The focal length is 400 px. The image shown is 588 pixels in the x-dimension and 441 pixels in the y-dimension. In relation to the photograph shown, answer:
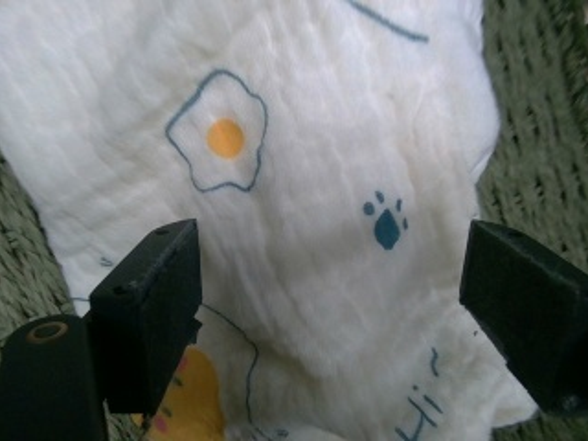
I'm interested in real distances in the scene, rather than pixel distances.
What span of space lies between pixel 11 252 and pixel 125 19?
78 mm

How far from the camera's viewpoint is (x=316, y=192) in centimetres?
9.7

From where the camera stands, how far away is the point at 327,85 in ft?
0.31

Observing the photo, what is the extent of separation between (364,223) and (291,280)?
2.3 cm

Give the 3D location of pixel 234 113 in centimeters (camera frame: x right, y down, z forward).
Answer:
(-1.4, -2.6, 9.7)

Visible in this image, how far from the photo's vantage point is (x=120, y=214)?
0.362 ft

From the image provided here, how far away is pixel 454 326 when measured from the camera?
93 millimetres

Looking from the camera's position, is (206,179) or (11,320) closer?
(206,179)

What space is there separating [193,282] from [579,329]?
0.235ft

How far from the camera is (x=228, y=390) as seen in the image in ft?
0.35

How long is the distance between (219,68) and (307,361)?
0.243ft

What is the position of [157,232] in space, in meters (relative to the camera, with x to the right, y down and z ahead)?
(-0.029, 0.003, 0.084)

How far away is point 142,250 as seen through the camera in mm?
76

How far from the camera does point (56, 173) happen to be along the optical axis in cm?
10.3

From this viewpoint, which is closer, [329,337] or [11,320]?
[329,337]

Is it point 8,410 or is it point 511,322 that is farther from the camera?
point 511,322

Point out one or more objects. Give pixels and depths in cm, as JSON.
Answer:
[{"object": "fried egg", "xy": [223, 136], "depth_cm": 9.9}]

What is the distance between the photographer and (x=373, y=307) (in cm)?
10.0
